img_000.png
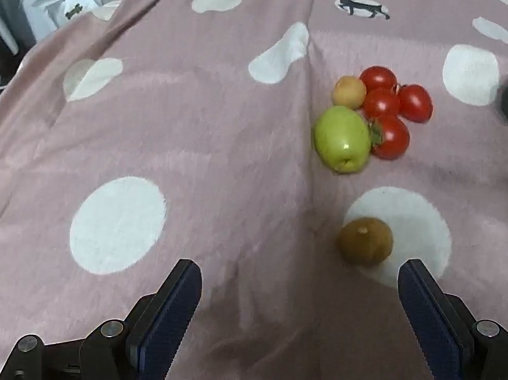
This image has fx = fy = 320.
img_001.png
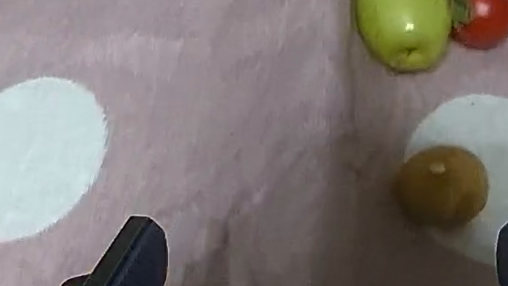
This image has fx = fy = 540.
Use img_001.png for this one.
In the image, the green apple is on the right.
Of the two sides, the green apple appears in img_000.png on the right.
